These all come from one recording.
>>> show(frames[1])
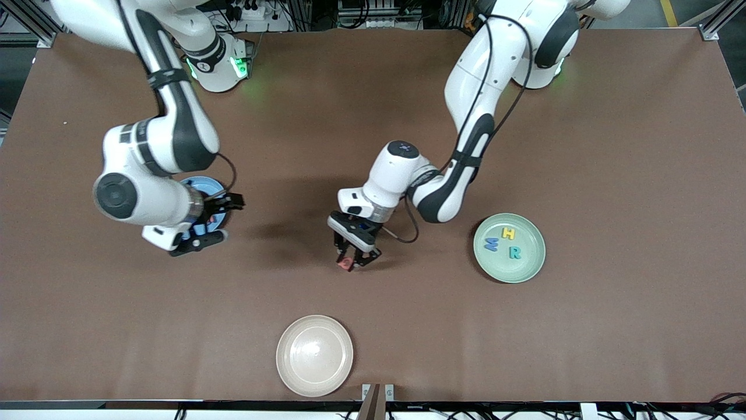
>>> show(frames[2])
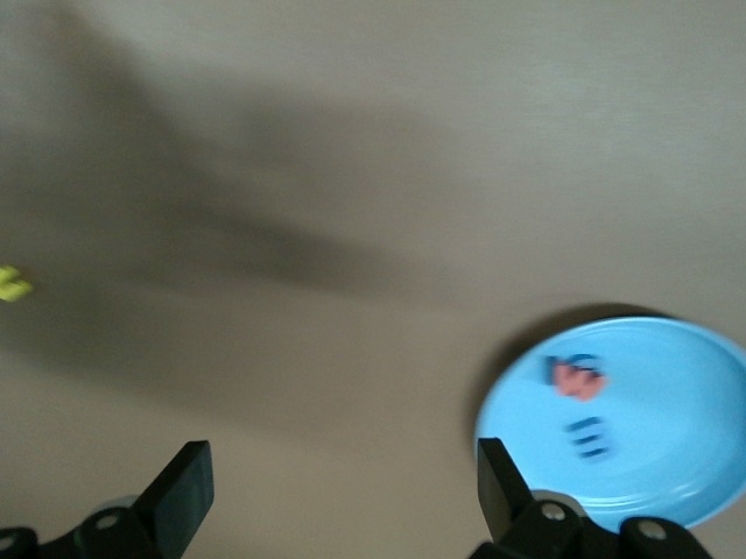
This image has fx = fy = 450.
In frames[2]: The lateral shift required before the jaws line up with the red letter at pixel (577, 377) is 15.3 centimetres right.
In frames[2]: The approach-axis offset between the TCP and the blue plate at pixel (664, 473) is 16.7 centimetres.
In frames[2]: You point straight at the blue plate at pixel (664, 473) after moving 23.6 centimetres right and 10.9 centimetres down.
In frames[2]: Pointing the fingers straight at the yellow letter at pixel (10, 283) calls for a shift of 27.8 centimetres left and 3.5 centimetres up.
